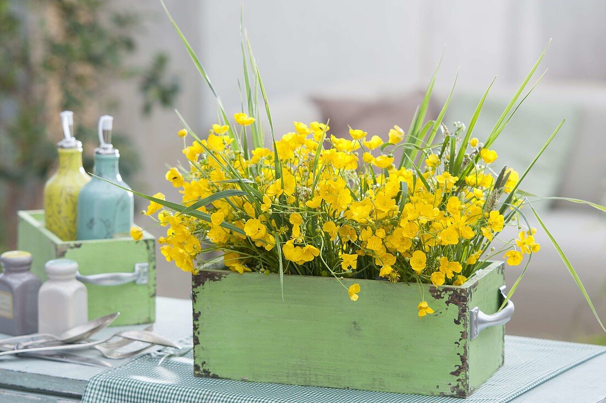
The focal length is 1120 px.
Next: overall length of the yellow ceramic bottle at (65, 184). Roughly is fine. It comes to about 0.2 meters.
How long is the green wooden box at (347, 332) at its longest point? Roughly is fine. It measures roughly 0.3 meters.
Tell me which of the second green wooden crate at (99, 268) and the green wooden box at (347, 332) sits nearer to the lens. The green wooden box is closest.
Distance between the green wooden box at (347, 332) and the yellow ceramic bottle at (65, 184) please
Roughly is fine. roughly 0.5 meters
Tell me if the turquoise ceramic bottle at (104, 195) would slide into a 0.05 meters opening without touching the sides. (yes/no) No.
